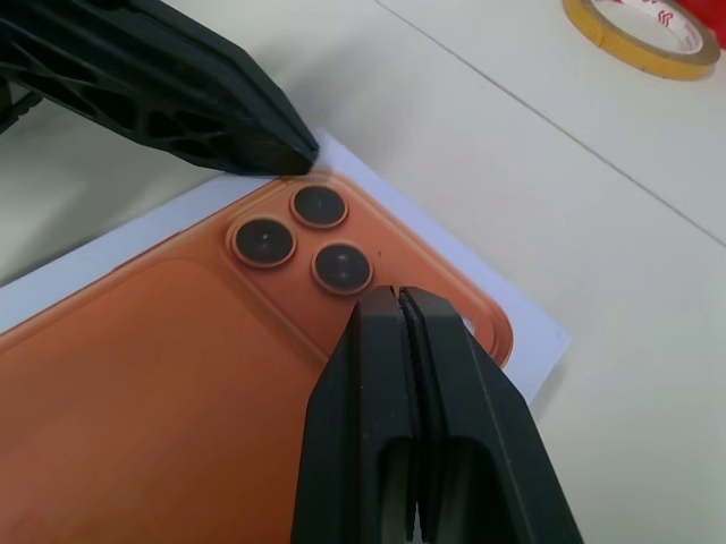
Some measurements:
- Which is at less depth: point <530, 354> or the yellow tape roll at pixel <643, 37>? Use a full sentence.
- Weighing point <530, 354> against the yellow tape roll at pixel <643, 37> for camera distance, the nearer is point <530, 354>.
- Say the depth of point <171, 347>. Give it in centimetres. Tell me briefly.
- The range from the camera to point <171, 347> is 9.4 cm.
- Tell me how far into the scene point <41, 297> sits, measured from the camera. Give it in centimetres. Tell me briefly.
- The camera is separated from point <41, 297> by 9.6 cm.
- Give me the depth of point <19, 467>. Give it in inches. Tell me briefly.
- Point <19, 467> has a depth from the camera of 3.1 in.
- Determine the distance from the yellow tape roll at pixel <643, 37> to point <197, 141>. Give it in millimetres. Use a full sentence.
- The estimated distance from point <197, 141> to the yellow tape roll at pixel <643, 37> is 316 mm.
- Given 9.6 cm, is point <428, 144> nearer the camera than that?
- No
